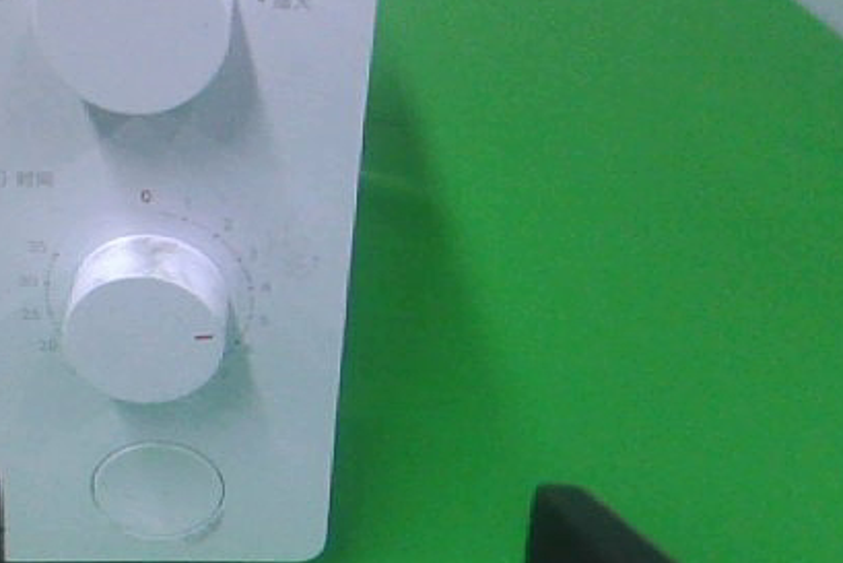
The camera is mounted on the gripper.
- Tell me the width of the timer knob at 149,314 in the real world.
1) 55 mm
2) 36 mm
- 2)
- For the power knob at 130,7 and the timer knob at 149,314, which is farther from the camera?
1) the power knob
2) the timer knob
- 2)
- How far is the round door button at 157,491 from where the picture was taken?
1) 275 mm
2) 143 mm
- 1)
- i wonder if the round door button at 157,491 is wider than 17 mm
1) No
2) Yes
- 2)
